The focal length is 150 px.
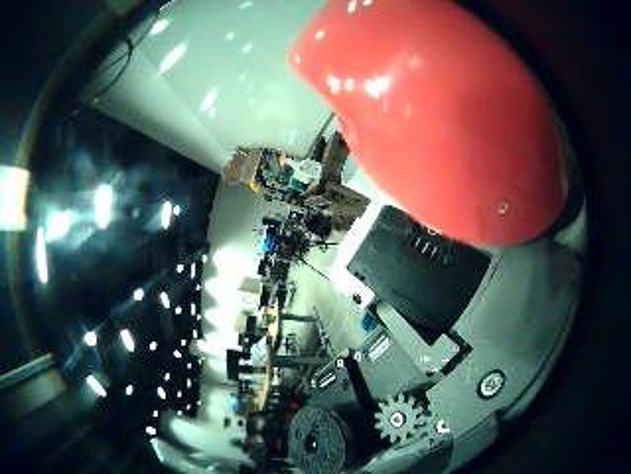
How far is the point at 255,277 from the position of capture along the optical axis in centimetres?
522.5

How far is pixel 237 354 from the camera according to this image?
1294mm

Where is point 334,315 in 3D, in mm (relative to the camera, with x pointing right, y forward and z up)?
(269, 1850, -1078)

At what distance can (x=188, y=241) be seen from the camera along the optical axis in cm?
413.6

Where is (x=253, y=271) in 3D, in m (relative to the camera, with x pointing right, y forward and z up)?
(-2.255, 5.235, -1.371)

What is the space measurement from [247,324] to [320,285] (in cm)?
380.0

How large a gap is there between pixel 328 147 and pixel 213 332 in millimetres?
7728

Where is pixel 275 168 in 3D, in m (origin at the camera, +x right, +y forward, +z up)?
(-0.283, 1.011, 0.477)

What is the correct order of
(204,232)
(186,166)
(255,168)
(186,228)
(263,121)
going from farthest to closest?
(204,232)
(186,228)
(186,166)
(255,168)
(263,121)

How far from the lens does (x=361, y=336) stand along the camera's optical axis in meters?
1.266

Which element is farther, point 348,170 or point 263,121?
point 263,121

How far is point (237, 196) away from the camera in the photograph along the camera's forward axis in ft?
17.174

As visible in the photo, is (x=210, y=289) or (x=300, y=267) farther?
(x=210, y=289)

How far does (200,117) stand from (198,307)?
6.831 meters

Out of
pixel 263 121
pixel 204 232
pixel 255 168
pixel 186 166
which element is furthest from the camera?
pixel 204 232

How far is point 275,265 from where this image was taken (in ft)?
15.790

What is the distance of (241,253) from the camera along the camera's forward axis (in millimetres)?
5215

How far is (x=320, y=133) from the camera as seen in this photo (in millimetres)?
1094

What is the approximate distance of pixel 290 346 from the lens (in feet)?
8.910

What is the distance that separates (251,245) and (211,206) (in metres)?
2.310

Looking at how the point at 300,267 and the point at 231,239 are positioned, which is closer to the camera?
the point at 300,267

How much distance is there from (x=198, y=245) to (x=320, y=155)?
5.795m

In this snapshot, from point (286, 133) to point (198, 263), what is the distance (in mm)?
6073
